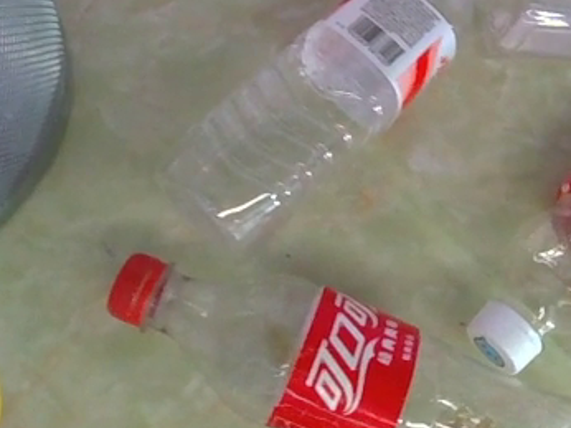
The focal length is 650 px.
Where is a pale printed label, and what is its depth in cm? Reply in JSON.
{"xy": [403, 35], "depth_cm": 32.1}
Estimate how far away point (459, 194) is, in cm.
35.7
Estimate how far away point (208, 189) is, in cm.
27.8
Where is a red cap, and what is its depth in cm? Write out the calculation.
Location: (142, 275)
Opposite edges: (120, 320), (152, 256)
Size in the image = √((152 - 120)² + (320 - 256)²) = 72 px
True size ≈ 3.0 cm
Distance from the camera = focal length × true size / size in the image = 650 × 3.0 / 72 = 27.1 cm
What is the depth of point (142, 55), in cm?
36.5
